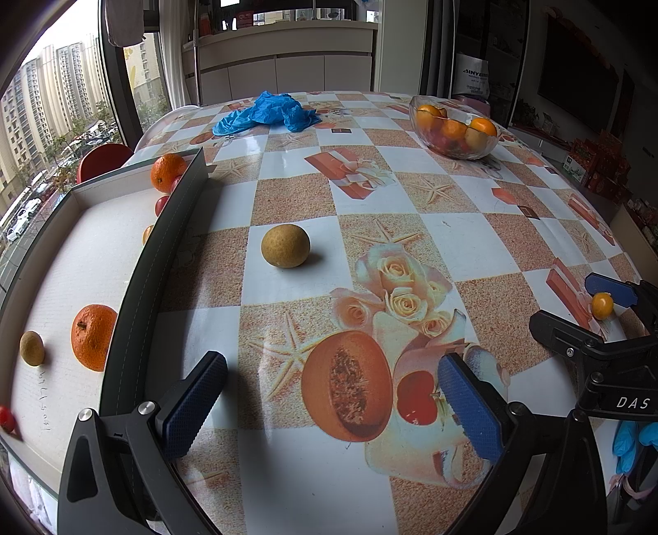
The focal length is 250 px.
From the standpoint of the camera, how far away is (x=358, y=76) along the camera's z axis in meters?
1.15

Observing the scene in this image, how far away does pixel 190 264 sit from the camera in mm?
150

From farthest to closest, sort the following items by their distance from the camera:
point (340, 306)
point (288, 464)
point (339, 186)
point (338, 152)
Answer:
point (338, 152)
point (339, 186)
point (340, 306)
point (288, 464)

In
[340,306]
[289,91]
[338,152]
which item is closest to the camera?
[340,306]

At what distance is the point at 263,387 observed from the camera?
10.5cm

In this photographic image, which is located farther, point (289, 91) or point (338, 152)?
point (289, 91)

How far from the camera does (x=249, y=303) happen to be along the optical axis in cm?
13.2

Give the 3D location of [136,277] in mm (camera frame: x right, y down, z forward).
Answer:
(-102, -2, 104)

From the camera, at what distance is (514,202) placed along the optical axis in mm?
204

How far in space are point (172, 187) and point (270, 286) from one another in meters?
0.14

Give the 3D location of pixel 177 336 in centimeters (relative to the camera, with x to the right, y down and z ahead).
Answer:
(-8.5, 3.0, 11.9)

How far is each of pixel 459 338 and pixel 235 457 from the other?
0.12m

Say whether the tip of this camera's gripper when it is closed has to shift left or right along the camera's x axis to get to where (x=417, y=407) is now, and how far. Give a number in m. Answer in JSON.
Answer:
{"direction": "right", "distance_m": 0.039}

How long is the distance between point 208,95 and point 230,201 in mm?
1509

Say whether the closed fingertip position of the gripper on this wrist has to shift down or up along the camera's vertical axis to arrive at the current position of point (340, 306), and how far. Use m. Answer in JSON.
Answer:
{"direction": "up", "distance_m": 0.022}

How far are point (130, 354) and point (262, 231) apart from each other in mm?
115

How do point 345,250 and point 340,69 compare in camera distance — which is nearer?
point 345,250

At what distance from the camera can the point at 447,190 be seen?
0.671ft

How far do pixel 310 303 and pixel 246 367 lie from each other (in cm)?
4.7

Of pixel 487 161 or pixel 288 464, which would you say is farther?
pixel 487 161

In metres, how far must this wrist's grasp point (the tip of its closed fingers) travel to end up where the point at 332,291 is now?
0.03

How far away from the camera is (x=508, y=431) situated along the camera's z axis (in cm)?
5.1

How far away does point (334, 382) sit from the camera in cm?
10.7

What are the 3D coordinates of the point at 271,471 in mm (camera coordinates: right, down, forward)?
(-25, 79, 82)

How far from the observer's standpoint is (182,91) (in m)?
0.99

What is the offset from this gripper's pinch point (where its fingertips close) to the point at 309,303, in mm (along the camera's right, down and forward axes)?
(-11, -23, 2)

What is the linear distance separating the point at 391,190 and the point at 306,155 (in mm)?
101
